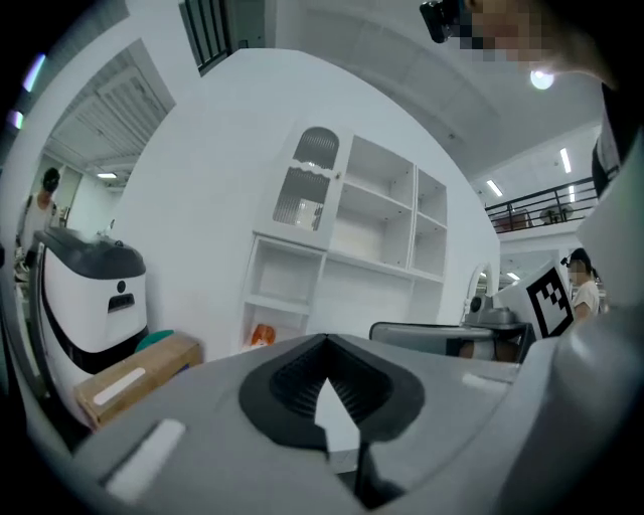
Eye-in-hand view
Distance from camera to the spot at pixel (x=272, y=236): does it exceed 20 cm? yep
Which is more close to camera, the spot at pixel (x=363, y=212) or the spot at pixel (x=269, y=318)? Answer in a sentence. The spot at pixel (x=269, y=318) is nearer.
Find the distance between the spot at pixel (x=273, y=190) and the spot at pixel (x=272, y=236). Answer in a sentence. That's roughly 18.4 cm.
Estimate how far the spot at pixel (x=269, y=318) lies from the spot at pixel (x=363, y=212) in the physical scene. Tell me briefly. About 79.2 cm apart.
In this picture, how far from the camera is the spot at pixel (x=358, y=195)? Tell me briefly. Roughly 68.7 cm.
